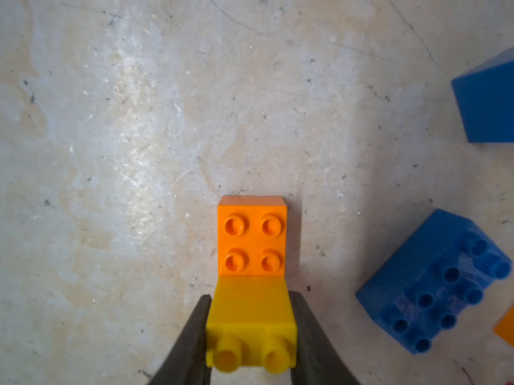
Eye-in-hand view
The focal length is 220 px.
The picture puts the orange brick at (251, 217) at a depth of 0.099 m.
The picture puts the blue brick at (436, 277) at a depth of 0.101 m.
The picture puts the yellow brick at (251, 329) at a depth of 0.073 m.
Edge to edge, the yellow brick at (251, 329) spans 0.031 m.
